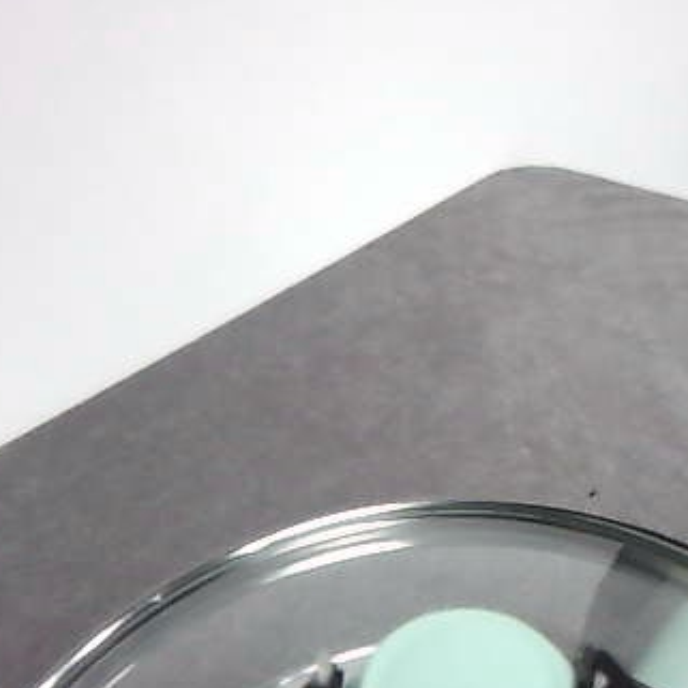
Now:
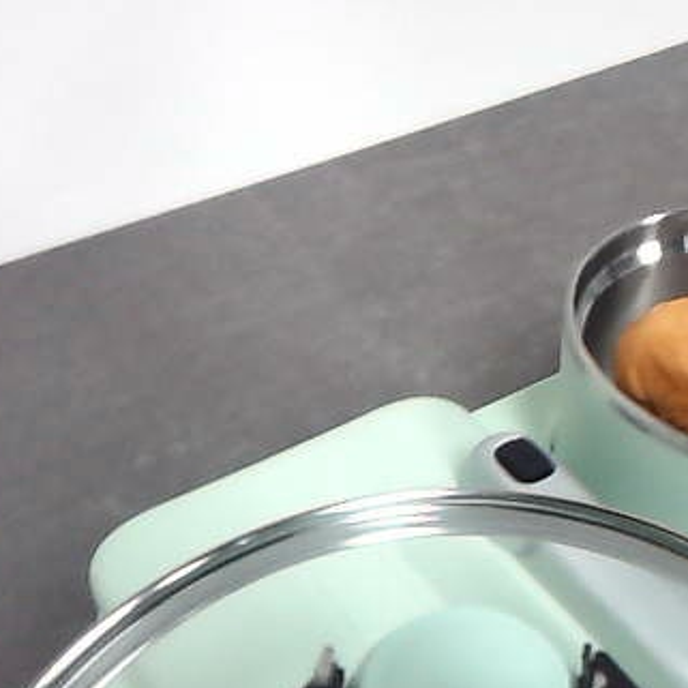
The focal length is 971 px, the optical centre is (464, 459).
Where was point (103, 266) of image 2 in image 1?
out of view
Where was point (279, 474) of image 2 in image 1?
out of view
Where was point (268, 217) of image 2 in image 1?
out of view
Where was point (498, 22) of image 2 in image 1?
[27, 319]
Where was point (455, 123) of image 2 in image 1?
[1, 456]
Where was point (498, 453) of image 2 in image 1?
out of view
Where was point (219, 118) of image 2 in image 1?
out of view
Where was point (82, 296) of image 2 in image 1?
out of view
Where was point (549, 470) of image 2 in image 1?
out of view
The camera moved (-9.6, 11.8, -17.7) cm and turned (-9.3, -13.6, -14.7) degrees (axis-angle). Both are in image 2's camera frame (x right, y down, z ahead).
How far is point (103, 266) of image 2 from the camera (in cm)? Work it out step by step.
Match in image 1: out of view, so can't triangulate
Depth: about 62.2 cm
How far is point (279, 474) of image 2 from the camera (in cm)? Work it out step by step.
Match in image 1: out of view, so can't triangulate
Depth: about 39.3 cm
